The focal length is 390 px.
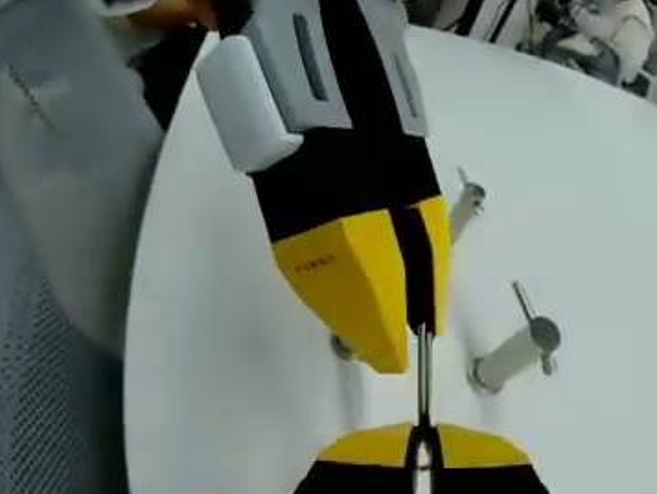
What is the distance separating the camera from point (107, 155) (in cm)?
23.9

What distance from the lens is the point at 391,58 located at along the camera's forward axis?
0.411 feet

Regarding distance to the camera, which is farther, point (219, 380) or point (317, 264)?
point (219, 380)

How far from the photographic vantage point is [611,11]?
4.563 feet

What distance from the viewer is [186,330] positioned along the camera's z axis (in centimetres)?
20.7

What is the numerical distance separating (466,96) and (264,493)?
420 mm

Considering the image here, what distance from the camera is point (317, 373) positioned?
0.204m

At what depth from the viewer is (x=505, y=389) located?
8.16 inches

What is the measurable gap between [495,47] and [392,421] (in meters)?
0.577

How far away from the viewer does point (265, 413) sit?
0.187 meters

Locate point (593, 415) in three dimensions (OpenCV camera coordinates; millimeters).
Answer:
(171, 115, 199)

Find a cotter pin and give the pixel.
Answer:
(422, 367)

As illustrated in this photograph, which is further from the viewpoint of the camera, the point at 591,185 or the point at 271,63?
the point at 591,185

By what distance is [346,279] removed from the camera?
8.9 cm

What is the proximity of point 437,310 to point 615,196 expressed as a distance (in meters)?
0.366

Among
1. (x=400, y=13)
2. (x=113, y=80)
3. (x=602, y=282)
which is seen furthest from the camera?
(x=602, y=282)

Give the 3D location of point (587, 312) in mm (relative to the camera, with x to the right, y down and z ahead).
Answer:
(197, 51, 249)

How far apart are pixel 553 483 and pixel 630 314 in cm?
17.1
